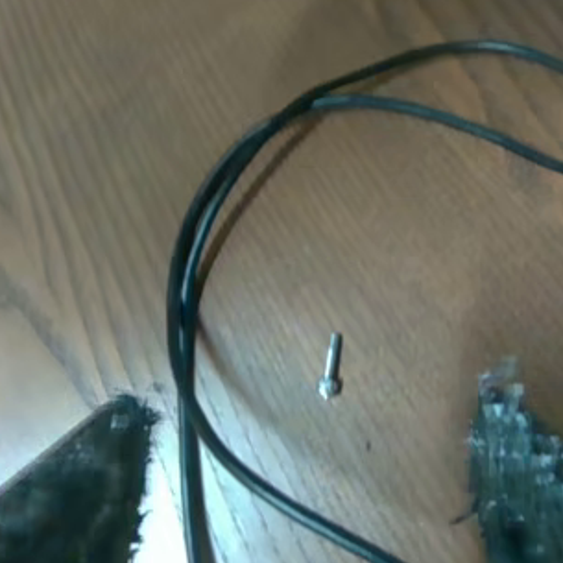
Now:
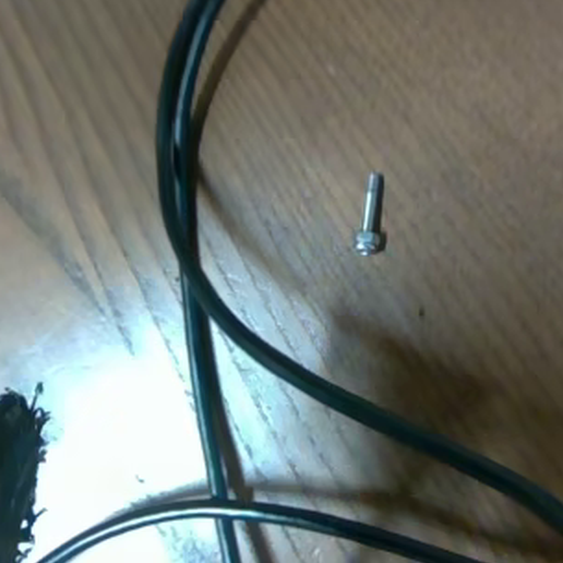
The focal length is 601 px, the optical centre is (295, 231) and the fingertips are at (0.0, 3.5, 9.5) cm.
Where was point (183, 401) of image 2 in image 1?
[173, 514]
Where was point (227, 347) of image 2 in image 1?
[212, 467]
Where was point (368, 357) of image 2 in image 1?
[324, 481]
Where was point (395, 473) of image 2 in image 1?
out of view
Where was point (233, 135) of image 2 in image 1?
[227, 295]
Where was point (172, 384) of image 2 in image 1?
[164, 500]
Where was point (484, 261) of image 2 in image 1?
[417, 406]
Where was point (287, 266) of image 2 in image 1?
[263, 403]
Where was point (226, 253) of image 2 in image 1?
[215, 390]
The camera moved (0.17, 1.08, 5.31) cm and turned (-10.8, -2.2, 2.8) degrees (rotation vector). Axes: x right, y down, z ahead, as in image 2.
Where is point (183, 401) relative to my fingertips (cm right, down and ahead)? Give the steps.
Match in image 1: (173, 514)
Lens distortion: small
Corrected for the turn = (173, 514) rotated by (10.8, 2.2, -2.8) degrees = (214, 389)
Shift in x = 214 − 183 = 31 px
Pixels from centre = 214 − 295 = -81 px
Depth = (focal length × move right − pixels from centre × move ahead) / shift = (601 × 0.17 − (-81) × 5.31) / 31 = (102.17 − (-430.11)) / 31 = 532.28 / 31 = 17.2 cm
Right of the camera = (x − centre x) × depth / focal length = (183 − 295) × 17.2 / 601 = -3.2 cm
Down from the camera = (y − centre y) × depth / focal length = (401 − 231) × 17.2 / 601 = 4.9 cm
From the fingertips = (right, down, depth) − fingertips = (-3.2, 4.9, 17.2) − (0.0, 3.5, 9.5) = (-3.2, 1.4, 7.7) cm
Would the fingertips close on that exact spot? no
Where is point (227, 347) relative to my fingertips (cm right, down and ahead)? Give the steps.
Match in image 1: (212, 467)
Lens distortion: small
Corrected for the turn = (212, 467) rotated by (10.8, 2.2, -2.8) degrees = (248, 346)
Shift in x = 248 − 227 = 21 px
Pixels from centre = 248 − 295 = -47 px
Depth = (focal length × move right − pixels from centre × move ahead) / shift = (601 × 0.17 − (-47) × 5.31) / 21 = (102.17 − (-249.57)) / 21 = 351.74 / 21 = 16.7 cm
Right of the camera = (x − centre x) × depth / focal length = (227 − 295) × 16.7 / 601 = -1.9 cm
Down from the camera = (y − centre y) × depth / focal length = (347 − 231) × 16.7 / 601 = 3.2 cm
From the fingertips = (right, down, depth) − fingertips = (-1.9, 3.2, 16.7) − (0.0, 3.5, 9.5) = (-1.9, -0.3, 7.2) cm
Would the fingertips close on that exact spot? no
